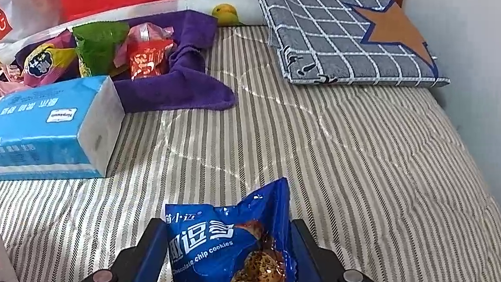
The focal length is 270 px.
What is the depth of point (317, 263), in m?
0.081
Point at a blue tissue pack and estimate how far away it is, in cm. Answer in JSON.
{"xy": [59, 130], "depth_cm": 17.7}
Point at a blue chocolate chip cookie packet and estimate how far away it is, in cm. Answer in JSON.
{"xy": [228, 254], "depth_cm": 9.9}
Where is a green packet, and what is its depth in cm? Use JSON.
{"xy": [97, 41], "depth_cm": 24.6}
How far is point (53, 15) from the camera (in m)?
0.419
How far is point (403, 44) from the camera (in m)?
0.306
